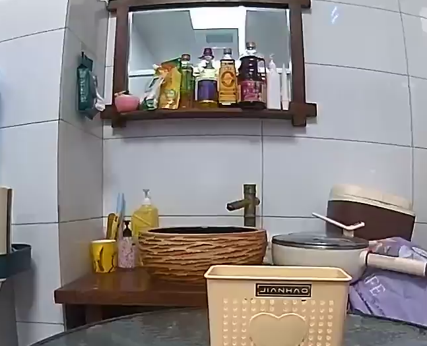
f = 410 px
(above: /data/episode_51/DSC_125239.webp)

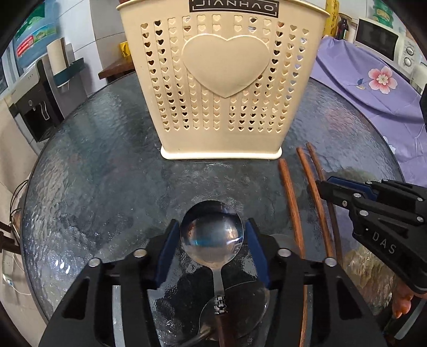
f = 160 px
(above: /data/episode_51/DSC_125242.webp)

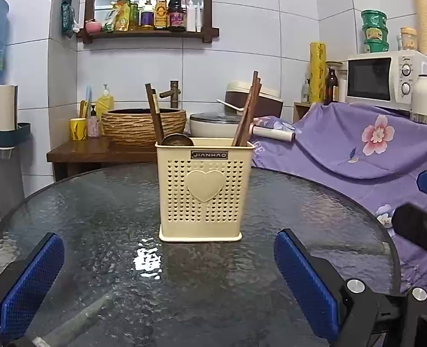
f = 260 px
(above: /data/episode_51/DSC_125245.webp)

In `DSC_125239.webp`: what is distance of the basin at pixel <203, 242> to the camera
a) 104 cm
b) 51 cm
a
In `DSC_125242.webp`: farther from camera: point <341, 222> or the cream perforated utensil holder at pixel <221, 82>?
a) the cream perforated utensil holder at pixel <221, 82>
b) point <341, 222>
b
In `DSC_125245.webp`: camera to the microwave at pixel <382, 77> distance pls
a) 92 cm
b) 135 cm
a
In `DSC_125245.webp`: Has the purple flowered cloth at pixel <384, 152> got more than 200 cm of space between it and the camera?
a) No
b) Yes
a
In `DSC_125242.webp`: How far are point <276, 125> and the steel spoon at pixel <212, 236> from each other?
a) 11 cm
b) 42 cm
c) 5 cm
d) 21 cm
a
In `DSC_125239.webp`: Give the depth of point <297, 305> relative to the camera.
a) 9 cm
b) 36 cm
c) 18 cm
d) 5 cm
b
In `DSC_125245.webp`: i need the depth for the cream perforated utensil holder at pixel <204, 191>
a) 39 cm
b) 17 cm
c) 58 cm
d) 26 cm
a
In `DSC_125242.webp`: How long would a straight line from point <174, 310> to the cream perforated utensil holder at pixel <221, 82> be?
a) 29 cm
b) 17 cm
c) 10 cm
b
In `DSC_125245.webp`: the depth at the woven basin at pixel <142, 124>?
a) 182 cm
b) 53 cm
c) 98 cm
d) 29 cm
c
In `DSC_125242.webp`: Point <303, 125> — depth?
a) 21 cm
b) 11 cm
a
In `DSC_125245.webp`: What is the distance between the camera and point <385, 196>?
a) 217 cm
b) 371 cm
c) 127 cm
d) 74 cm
d
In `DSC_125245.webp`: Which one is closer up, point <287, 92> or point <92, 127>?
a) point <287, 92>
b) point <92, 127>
b
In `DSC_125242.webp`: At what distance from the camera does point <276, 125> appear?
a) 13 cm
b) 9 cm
a
